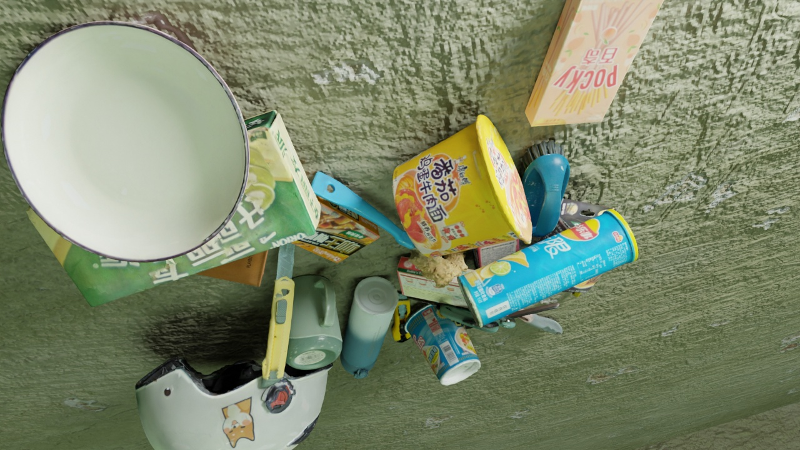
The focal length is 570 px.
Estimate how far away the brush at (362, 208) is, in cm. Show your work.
Opposite edges: (311, 186), (462, 273)
True span across the line of sight ≈ 21.0 cm
Apparent span = sqrt((462 - 311)^2 + (273 - 186)^2) = 174 px
Distance from the camera = focal length * true span / apparent span = 570 * 21.0 / 174 = 68.8 cm
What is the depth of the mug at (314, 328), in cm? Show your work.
Opposite edges: (321, 276), (312, 369)
True span across the line of sight ≈ 12.7 cm
Apparent span = sqrt((321 - 312)^2 + (369 - 276)^2) = 93 px
Distance from the camera = focal length * true span / apparent span = 570 * 12.7 / 93 = 77.8 cm
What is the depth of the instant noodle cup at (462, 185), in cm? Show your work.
Opposite edges: (485, 116), (523, 242)
True span across the line of sight ≈ 14.0 cm
Apparent span = sqrt((523 - 485)^2 + (242 - 116)^2) = 132 px
Distance from the camera = focal length * true span / apparent span = 570 * 14.0 / 132 = 60.5 cm
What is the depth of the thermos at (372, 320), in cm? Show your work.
Opposite edges: (385, 278), (354, 378)
True span across the line of sight ≈ 16.0 cm
Apparent span = sqrt((385 - 354)^2 + (378 - 278)^2) = 105 px
Distance from the camera = focal length * true span / apparent span = 570 * 16.0 / 105 = 86.9 cm
